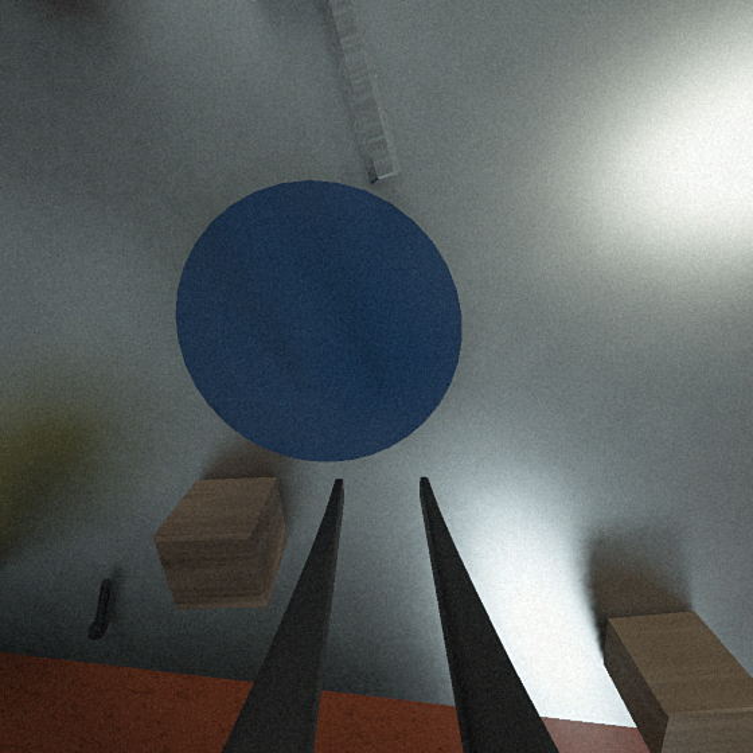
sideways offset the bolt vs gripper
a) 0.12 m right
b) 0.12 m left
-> b
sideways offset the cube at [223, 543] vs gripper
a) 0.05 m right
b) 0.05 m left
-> b
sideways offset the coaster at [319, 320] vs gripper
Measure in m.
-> 0.02 m left
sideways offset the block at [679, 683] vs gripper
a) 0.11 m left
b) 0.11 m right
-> b
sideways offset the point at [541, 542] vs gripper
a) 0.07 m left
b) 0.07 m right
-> b
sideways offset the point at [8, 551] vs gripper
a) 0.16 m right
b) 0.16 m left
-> b
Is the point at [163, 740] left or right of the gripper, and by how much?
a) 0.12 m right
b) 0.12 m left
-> b
